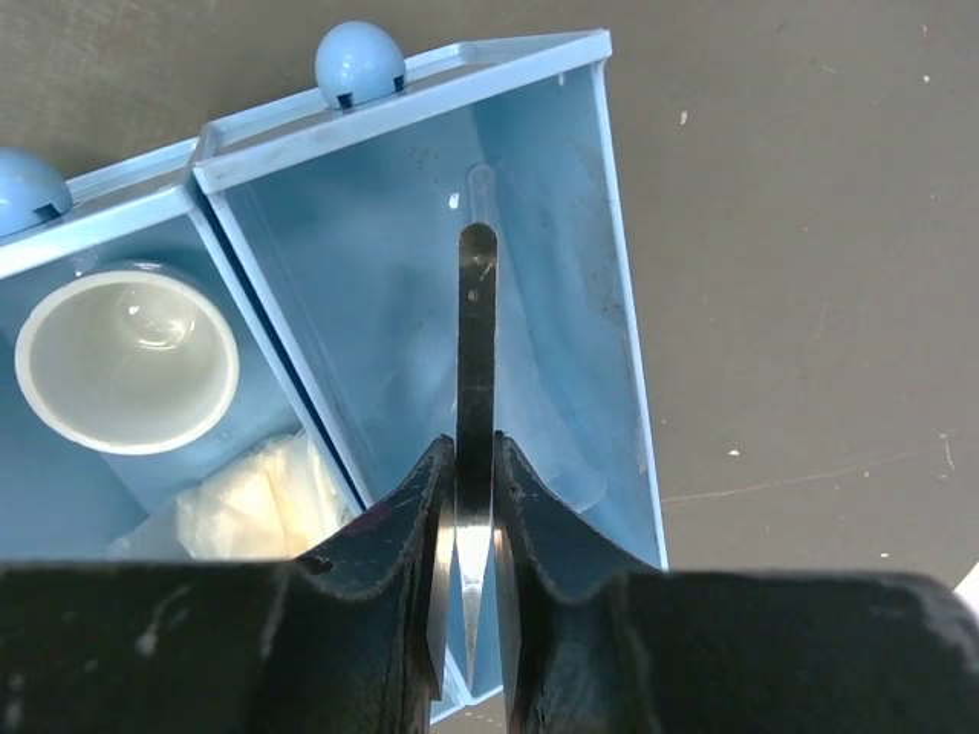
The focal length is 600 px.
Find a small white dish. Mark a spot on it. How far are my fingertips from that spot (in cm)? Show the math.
Where the fingertips would meet: at (474, 453), depth ≈ 14.9 cm
Small white dish: at (124, 358), depth ≈ 15.7 cm
Forward = object depth − fingertip depth = 15.7 − 14.9 = 0.8 cm
Right of the fingertips ≈ -9.3 cm
Down from the fingertips ≈ -2.4 cm
Distance = √(forward² + right² + down²) = √(0.8² + (-9.3)² + (-2.4)²) = 9.6 cm
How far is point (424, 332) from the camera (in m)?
0.198
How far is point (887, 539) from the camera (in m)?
0.375
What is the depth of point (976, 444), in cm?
35.8
